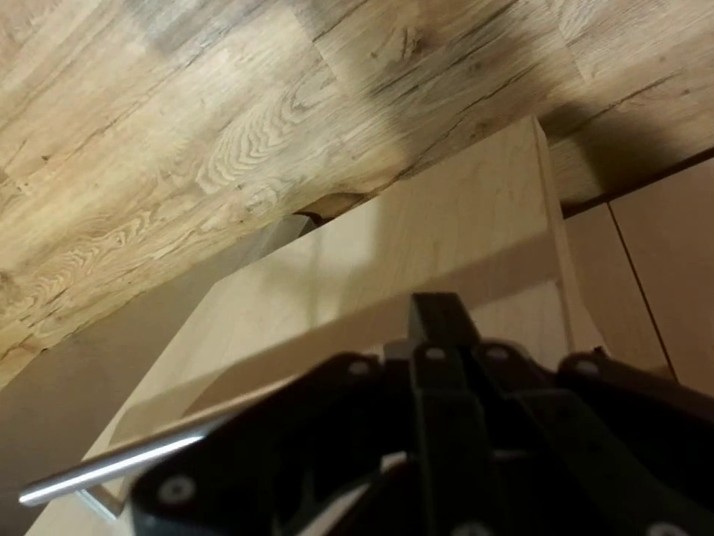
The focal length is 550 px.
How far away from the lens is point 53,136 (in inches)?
35.92

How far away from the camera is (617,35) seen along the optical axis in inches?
27.19

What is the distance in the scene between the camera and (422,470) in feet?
0.27

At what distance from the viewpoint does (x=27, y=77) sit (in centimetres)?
86.1

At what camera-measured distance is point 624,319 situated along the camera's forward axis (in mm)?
510

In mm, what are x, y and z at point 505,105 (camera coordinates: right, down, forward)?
(198, -219, 744)

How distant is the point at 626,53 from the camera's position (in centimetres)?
69.8

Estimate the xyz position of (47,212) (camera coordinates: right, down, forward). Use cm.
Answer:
(-58.2, -10.5, 100.3)

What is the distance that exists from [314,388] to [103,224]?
1000mm

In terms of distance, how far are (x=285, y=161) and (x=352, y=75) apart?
17.2 centimetres

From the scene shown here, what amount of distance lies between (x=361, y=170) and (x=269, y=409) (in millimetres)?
751

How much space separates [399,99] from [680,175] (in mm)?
359

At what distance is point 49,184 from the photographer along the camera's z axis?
3.176 ft

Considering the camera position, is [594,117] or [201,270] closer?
[594,117]

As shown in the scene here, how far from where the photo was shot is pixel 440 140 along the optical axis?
785 mm

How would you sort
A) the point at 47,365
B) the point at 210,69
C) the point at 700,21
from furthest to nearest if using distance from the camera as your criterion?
1. the point at 47,365
2. the point at 210,69
3. the point at 700,21

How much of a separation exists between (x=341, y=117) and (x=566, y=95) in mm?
305

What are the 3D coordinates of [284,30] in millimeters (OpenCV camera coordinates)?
(-100, -326, 748)

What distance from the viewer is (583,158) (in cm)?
76.1

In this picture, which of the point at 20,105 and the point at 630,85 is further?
the point at 20,105

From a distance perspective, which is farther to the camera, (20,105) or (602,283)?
(20,105)

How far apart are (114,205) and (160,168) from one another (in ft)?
0.43

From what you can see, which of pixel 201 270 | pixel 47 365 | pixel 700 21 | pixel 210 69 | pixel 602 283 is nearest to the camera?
pixel 602 283
